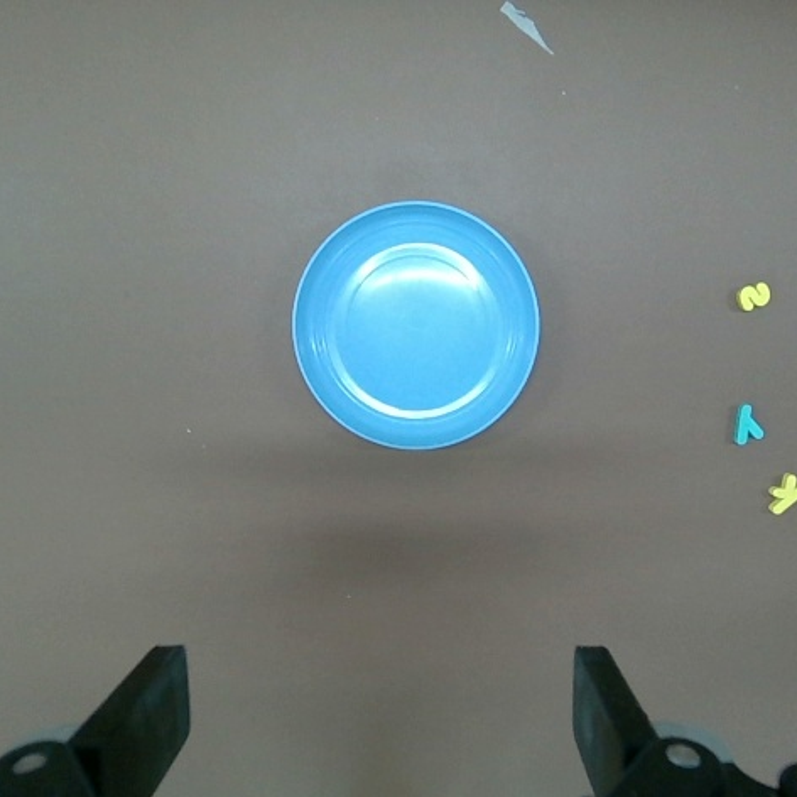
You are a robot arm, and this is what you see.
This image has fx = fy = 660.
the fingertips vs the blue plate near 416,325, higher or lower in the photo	lower
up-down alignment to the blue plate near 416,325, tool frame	up: 10.1 centimeters
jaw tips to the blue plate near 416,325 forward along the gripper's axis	38.6 centimeters
